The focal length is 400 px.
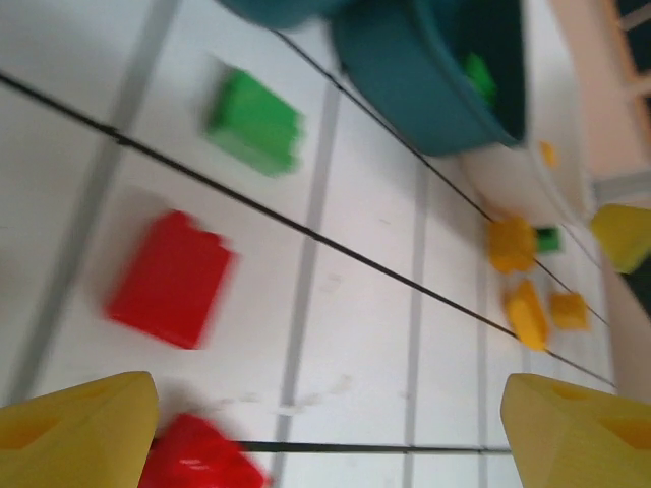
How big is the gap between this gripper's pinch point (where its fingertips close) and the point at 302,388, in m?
0.099

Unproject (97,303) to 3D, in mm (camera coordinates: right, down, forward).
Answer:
(-74, 19, 131)

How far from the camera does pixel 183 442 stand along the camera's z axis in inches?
5.05

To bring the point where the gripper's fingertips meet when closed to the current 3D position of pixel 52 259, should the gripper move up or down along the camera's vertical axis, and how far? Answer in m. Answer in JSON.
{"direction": "up", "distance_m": 0.030}

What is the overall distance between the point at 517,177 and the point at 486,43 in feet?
0.407

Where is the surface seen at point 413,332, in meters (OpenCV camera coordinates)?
(0.058, 0.056, 0.260)

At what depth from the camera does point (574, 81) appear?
1.522 feet

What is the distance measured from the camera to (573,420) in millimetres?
70

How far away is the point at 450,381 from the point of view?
282mm

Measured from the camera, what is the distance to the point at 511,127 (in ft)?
0.960

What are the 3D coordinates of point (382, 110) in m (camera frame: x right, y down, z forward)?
(0.038, -0.088, 0.260)

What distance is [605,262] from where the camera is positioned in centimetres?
75.7

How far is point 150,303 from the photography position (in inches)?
5.05

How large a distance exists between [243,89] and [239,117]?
0.044 ft

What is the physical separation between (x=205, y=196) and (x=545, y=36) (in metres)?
0.464

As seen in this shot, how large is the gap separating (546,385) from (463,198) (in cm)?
28.4

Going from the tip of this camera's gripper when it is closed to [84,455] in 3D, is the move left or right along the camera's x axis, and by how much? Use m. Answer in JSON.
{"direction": "left", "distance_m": 0.042}

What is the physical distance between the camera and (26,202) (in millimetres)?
121

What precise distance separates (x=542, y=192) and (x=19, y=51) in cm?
34.5

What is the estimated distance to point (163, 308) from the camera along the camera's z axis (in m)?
0.131

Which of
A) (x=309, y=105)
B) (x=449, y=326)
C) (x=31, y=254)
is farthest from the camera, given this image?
(x=449, y=326)

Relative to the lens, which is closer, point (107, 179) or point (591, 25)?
point (107, 179)

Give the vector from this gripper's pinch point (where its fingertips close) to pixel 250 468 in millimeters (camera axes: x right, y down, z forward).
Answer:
(-27, 43, 45)

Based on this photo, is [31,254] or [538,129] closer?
[31,254]

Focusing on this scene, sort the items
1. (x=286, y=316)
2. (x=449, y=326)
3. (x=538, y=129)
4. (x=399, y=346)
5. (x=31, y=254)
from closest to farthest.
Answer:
(x=31, y=254)
(x=286, y=316)
(x=399, y=346)
(x=449, y=326)
(x=538, y=129)

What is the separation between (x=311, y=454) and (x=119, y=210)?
134mm

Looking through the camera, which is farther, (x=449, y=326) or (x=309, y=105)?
(x=449, y=326)
